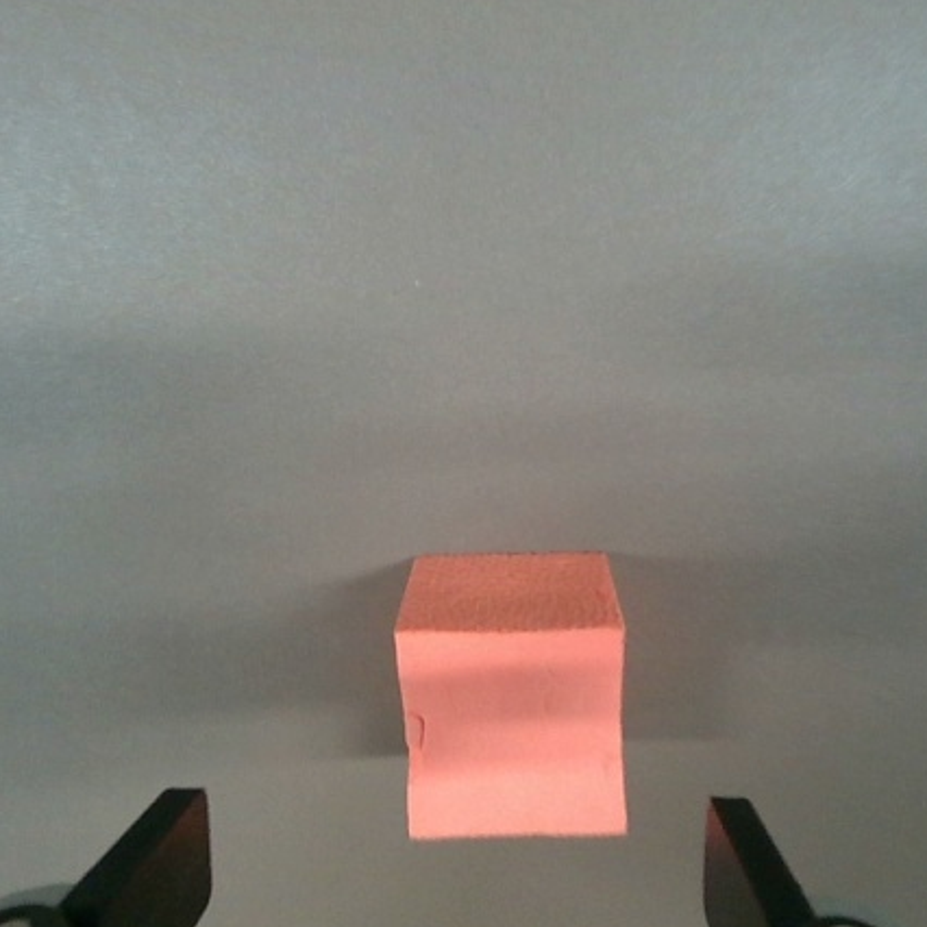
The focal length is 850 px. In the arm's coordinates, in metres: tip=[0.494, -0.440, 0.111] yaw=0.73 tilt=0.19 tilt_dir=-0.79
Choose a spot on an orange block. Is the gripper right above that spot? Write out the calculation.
Orange block: pixel (514, 690)
Going straight down, the gripper lands at: (468, 709)
Offset right in the picture ~ 0.011 m
Offset up in the picture ~ 0.005 m
Picture right, in the arm's axes = (cos(yaw), sin(yaw)) = (cos(0.73), sin(0.73)) = (0.745, 0.667)
Picture up, in the arm's axes = (-sin(yaw), cos(yaw)) = (-0.667, 0.745)
Move = offset right * picture right + offset up * picture up = 0.011 * (0.745, 0.667) + 0.005 * (-0.667, 0.745) = (0.005, 0.011) m
Target = tip + move = (0.494, -0.440) + (0.005, 0.011) = (0.499, -0.429) m
Length of the move = sqrt(0.005**2 + 0.011**2) = 0.012 m
Lined up (within 0.02 m)? 0.012 < 0.02, so yes
